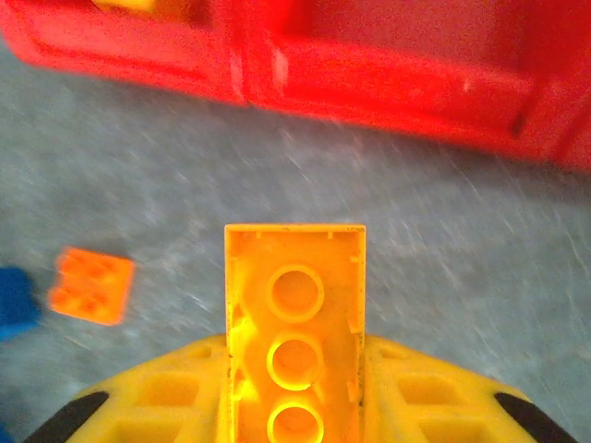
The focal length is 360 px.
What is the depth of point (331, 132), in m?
0.17
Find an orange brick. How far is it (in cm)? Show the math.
Location: (93, 281)
Edges: (83, 318), (97, 252)
Size in the image = √((97 - 83)² + (318 - 252)²) = 67 px
Physical size ≈ 3.2 cm
Depth = focal length × physical size / size in the image = 360 × 3.2 / 67 = 17.2 cm
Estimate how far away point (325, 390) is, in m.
0.08
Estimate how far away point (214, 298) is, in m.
0.17
